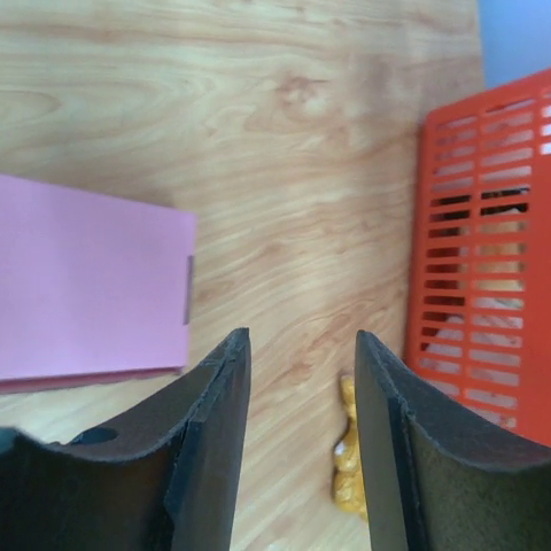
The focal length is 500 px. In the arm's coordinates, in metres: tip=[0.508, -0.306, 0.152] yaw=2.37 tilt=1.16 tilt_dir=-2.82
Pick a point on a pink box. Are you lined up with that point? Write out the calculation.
Pink box: pixel (22, 276)
Where the gripper would land if it went straight down: (125, 325)
Gap right in the image ≈ -0.044 m
Gap up in the image ≈ 0.020 m
Image right, in the arm's axes = (cos(yaw), sin(yaw)) = (cos(2.37), sin(2.37)) = (-0.717, 0.697)
Image up, in the arm's axes = (-sin(yaw), cos(yaw)) = (-0.697, -0.717)
Move = gap right × image right + gap up × image up = -0.044 × (-0.717, 0.697) + 0.020 × (-0.697, -0.717) = (0.018, -0.045) m
New position = tip + move = (0.508, -0.306) + (0.018, -0.045) = (0.526, -0.351) m
Distance to move = √(0.018² + (-0.045)²) = 0.048 m
Lined up (within 0.02 m)? 0.048 ≥ 0.02, so no
